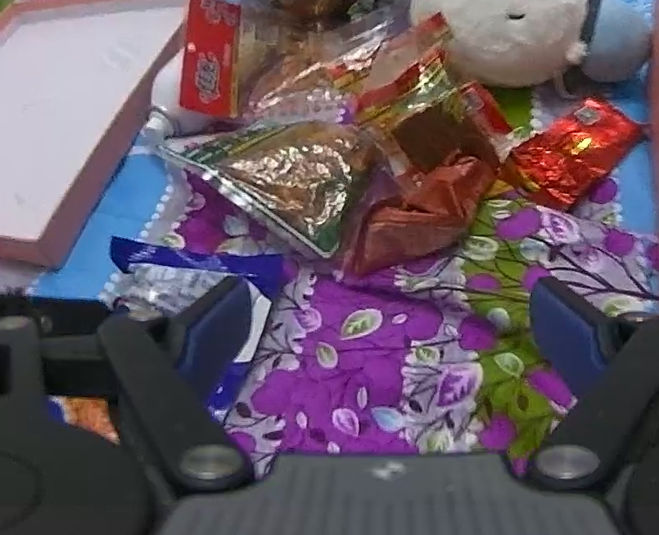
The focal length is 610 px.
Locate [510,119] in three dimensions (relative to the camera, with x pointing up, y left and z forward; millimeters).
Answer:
(103, -128, 407)

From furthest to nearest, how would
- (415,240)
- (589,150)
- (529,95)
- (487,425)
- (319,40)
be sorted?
(319,40) > (529,95) > (589,150) > (415,240) > (487,425)

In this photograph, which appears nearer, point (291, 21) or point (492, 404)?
point (492, 404)

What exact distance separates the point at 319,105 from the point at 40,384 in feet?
1.332

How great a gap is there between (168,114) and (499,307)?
283 millimetres

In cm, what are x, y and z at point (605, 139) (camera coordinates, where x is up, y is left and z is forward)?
(8.3, -18.7, 37.7)

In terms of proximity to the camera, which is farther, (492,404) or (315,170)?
(315,170)

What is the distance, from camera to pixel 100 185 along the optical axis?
1.456 feet

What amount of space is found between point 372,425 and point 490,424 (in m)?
0.059

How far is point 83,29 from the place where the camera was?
0.624 metres

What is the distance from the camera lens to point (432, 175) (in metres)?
0.352

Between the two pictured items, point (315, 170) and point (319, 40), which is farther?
point (319, 40)

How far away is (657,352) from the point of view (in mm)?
80

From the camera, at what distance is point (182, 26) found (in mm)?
519

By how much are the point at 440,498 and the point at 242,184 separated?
322mm

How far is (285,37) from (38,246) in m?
0.263

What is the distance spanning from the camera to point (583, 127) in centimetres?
38.6

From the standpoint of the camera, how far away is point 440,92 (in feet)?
1.242

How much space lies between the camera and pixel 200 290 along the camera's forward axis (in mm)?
344

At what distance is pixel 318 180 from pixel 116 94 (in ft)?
0.889

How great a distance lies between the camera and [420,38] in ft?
1.276

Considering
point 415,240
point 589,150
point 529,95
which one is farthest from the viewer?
point 529,95

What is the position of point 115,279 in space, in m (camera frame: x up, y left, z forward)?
(-0.012, 0.142, 0.388)
